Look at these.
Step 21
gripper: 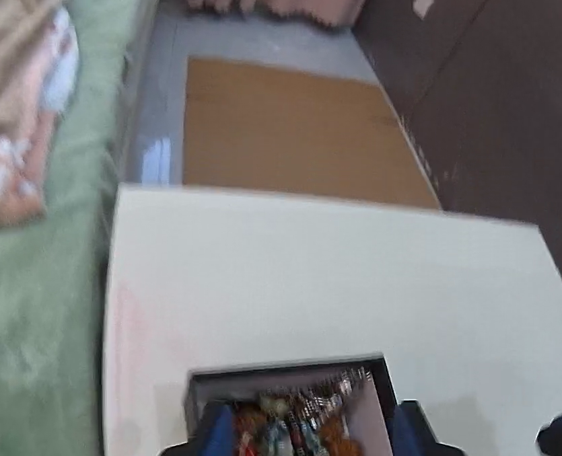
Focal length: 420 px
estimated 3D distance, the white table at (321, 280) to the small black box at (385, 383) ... 10.8 centimeters.
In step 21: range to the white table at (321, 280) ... 29.6 centimeters.
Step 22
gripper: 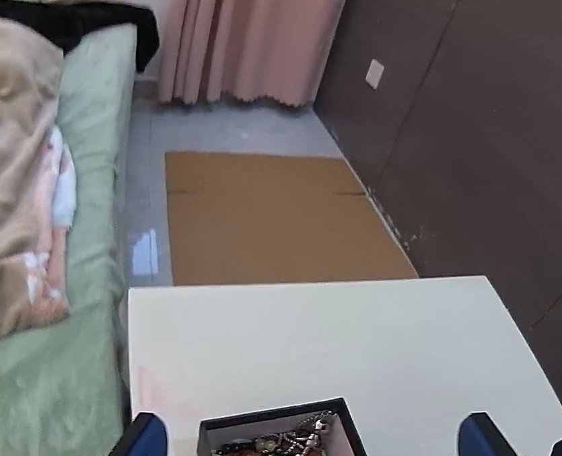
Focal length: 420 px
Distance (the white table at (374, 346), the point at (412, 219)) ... 88.0 centimeters.
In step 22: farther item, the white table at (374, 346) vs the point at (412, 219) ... The point at (412, 219).
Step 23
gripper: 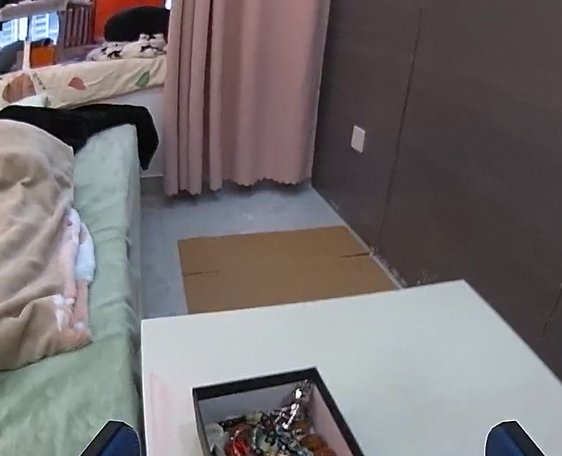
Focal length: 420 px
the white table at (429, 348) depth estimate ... 42.7 centimeters.
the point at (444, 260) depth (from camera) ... 109.8 centimeters.
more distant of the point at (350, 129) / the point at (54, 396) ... The point at (350, 129).
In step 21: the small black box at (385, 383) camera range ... 20.0 centimeters.
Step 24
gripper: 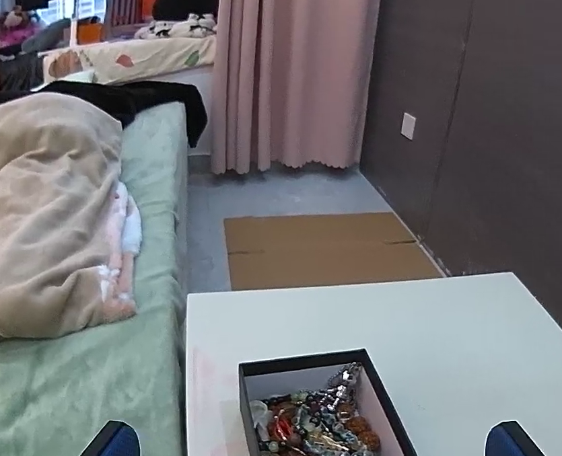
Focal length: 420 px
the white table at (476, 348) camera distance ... 39.4 centimeters.
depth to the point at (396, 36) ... 153.3 centimeters.
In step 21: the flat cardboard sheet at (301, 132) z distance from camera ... 112.7 centimeters.
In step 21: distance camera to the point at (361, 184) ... 105.6 centimeters.
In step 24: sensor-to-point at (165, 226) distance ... 62.5 centimeters.
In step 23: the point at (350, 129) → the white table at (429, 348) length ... 130.5 centimeters.
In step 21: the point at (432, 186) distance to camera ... 114.0 centimeters.
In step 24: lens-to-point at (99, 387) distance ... 33.6 centimeters.
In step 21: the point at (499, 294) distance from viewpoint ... 33.8 centimeters.
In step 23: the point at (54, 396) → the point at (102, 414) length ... 5.8 centimeters.
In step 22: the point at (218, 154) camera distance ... 144.2 centimeters.
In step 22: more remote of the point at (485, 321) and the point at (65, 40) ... The point at (65, 40).
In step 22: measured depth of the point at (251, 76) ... 165.3 centimeters.
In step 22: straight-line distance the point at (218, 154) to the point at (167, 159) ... 18.2 centimeters.
